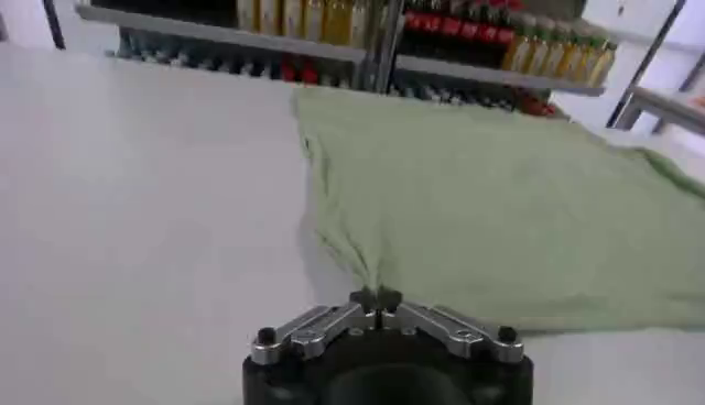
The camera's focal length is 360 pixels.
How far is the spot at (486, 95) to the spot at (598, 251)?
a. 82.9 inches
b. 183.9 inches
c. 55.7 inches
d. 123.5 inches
c. 55.7 inches
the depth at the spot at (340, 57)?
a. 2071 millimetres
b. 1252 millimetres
b. 1252 millimetres
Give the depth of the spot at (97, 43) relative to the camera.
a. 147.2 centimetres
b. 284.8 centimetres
a. 147.2 centimetres
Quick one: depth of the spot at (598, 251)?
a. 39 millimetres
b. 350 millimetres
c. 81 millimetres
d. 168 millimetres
b. 350 millimetres
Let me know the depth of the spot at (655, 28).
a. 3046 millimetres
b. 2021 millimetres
b. 2021 millimetres
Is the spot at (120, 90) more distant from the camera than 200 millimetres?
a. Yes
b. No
a. Yes
